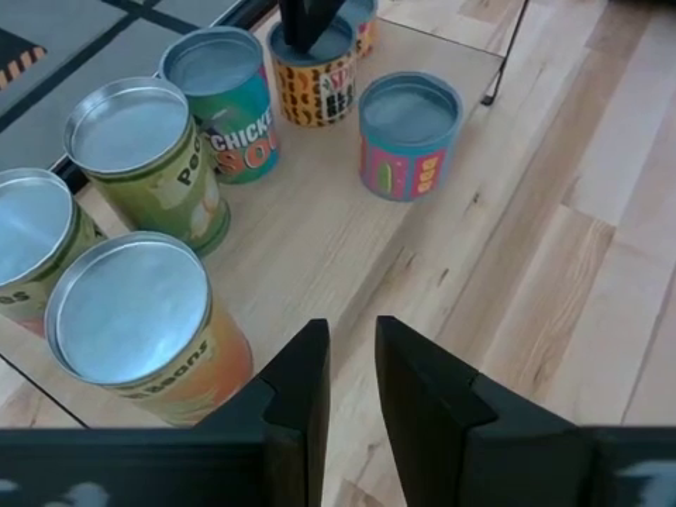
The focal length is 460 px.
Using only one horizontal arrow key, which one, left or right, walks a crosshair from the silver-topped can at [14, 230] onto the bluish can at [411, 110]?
Right
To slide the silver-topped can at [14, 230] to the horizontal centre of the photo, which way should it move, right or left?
Right
